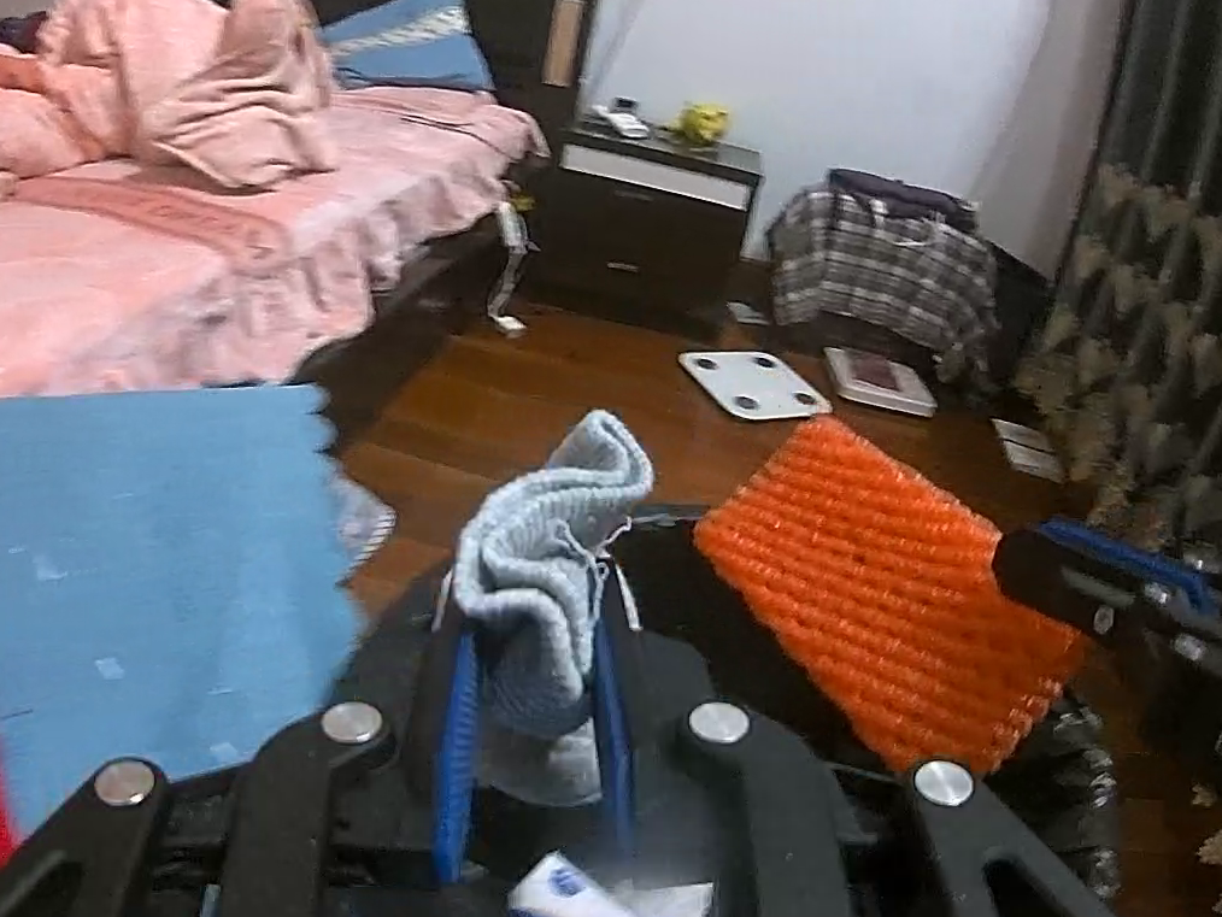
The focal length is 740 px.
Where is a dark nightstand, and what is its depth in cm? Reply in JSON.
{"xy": [638, 225], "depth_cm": 177.0}
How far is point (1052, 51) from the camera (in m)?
1.559
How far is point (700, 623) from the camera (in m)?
0.403
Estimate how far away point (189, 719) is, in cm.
24.4
